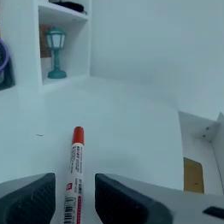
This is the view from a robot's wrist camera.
(1) The spot at [12, 90] is it farther from camera than the spot at [173, 34]? Return a boolean.
Solution: False
(2) So is the spot at [94, 25] further from the camera than 0.27 m, would you say? Return a boolean.
Solution: True
(3) Tell me the distance from the viewpoint to the spot at [109, 102]. Answer in m. Tell me briefly.
Solution: Somewhere near 0.327 m.
(4) Is the spot at [133, 61] in excess of 1 m from the lens? Return a boolean.
Solution: False
